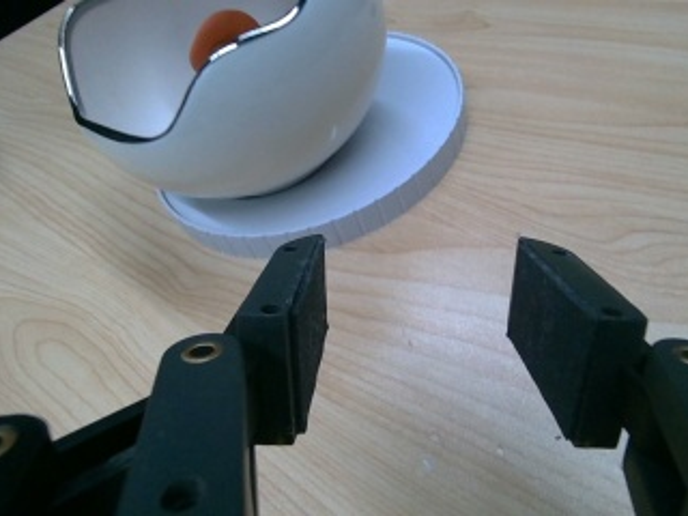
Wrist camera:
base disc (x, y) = (407, 138)
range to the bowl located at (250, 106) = 0.154 meters
